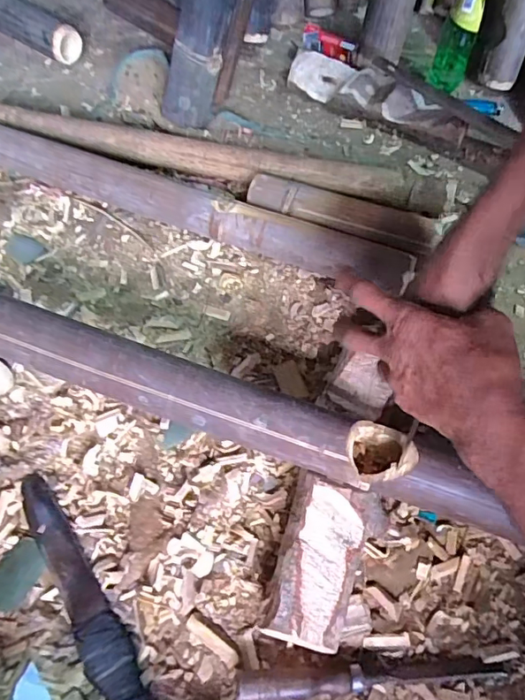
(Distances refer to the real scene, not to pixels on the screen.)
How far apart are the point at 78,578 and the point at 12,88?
775mm

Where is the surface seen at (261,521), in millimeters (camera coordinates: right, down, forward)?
(0, 175, 516)

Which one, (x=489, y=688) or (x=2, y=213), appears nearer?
(x=489, y=688)

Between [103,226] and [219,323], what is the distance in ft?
0.734

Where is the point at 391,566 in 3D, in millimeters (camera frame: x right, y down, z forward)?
(128, 212, 488)

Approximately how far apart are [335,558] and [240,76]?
2.517ft

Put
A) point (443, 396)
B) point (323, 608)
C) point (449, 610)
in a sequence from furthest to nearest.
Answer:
point (449, 610), point (323, 608), point (443, 396)

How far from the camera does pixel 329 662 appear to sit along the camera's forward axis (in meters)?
0.456

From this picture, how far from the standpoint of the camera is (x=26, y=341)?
1.602 feet

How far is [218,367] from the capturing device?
1.943ft

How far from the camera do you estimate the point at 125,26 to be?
900mm

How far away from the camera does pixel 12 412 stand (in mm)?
570

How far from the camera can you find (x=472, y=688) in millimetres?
445

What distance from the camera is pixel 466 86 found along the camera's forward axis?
2.693 feet

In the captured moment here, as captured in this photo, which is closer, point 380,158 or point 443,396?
point 443,396

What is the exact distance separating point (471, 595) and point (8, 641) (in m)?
0.435

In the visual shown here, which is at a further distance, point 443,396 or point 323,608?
point 323,608

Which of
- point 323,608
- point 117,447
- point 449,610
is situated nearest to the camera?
point 323,608

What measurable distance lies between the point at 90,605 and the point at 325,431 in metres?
0.266

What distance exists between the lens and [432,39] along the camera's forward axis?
895 mm

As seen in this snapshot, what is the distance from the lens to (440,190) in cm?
64.9

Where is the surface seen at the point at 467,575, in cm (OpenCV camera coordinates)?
(20.3, 22.2, 48.8)

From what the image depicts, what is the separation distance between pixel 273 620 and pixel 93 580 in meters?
0.178
